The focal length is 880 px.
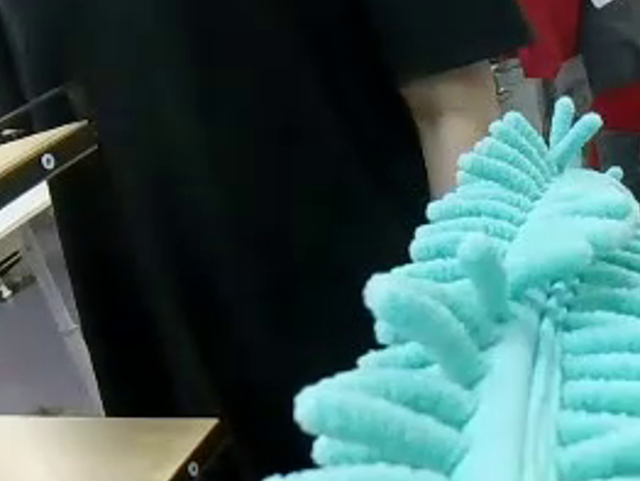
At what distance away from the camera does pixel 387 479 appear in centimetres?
10.0

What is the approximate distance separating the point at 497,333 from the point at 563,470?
0.101 feet

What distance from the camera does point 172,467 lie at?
452 mm

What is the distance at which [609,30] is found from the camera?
7.457 feet

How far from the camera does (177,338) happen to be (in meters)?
0.710

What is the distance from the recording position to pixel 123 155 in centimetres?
66.7

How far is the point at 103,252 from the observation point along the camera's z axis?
0.722 meters

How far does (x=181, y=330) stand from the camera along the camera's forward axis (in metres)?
0.706

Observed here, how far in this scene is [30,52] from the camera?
0.687 metres

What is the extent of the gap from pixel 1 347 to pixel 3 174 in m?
3.663

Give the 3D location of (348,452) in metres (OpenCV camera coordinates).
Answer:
(0.003, 0.027, 0.109)

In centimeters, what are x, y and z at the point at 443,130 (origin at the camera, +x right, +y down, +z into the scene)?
(9.2, -8.4, 65.9)

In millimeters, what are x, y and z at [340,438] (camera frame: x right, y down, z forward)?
(2, 25, 110)

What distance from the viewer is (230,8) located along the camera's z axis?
0.608m

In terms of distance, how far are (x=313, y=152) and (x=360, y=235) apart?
0.243ft

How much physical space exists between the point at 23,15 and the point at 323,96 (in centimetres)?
26.2
